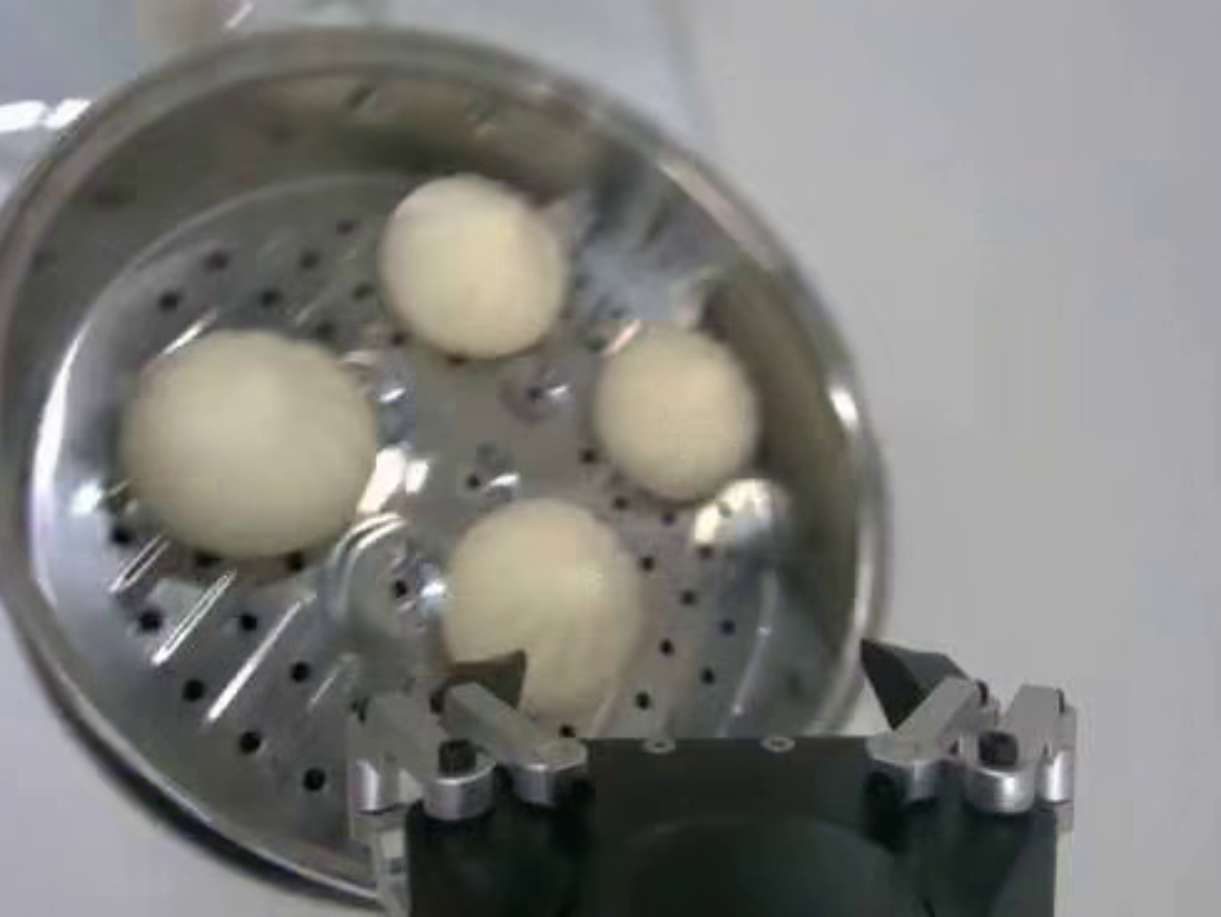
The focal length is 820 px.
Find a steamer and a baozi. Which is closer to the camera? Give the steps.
Steamer: at (6, 350), depth ≈ 20.6 cm
Baozi: at (541, 599), depth ≈ 27.3 cm
Depths: 20.6 < 27.3
Answer: steamer
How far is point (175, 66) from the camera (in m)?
0.248
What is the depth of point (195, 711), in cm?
24.8
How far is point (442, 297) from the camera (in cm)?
31.8
